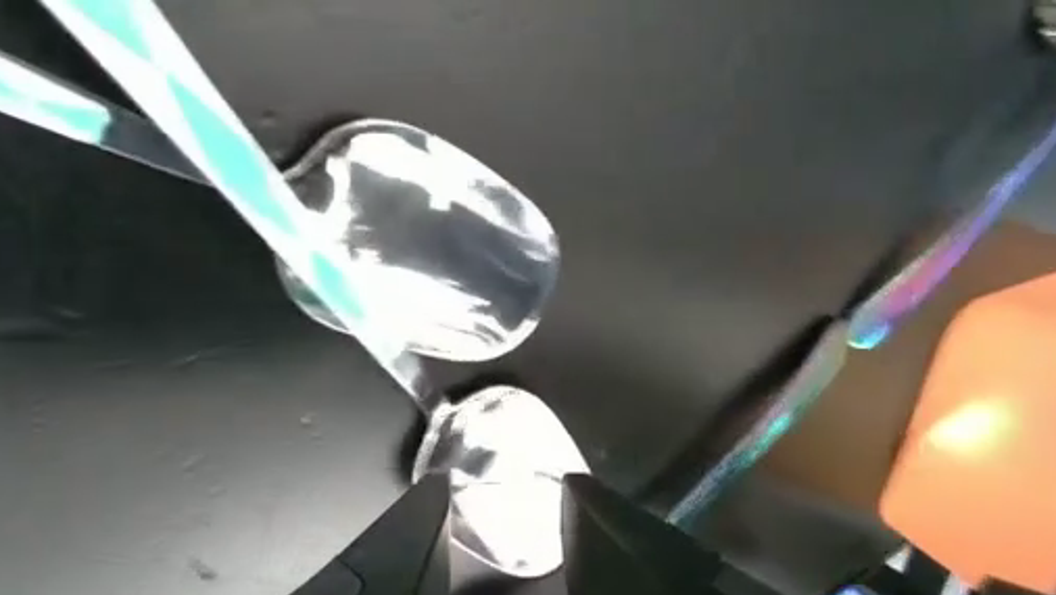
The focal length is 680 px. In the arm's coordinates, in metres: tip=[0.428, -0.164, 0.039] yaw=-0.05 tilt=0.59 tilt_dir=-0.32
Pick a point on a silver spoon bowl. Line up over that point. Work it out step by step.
Silver spoon bowl: pixel (497, 470)
Going straight down, the gripper lands at: (383, 397)
Gap right in the picture: about 0.023 m
Gap up in the picture: about -0.023 m
Picture right, in the arm's axes = (cos(yaw), sin(yaw)) = (cos(-0.05), sin(-0.05)) = (0.999, -0.050)
Picture up, in the arm's axes = (-sin(yaw), cos(yaw)) = (0.050, 0.999)
Move = gap right * picture right + gap up * picture up = 0.023 * (0.999, -0.050) + (-0.023) * (0.050, 0.999) = (0.022, -0.024) m
Target = tip + move = (0.428, -0.164) + (0.022, -0.024) = (0.450, -0.188) m
Length of the move = sqrt(0.022^2 + (-0.024)^2) = 0.033 m
Lined up to begin with (within 0.02 m)? 0.033 >= 0.02, so no
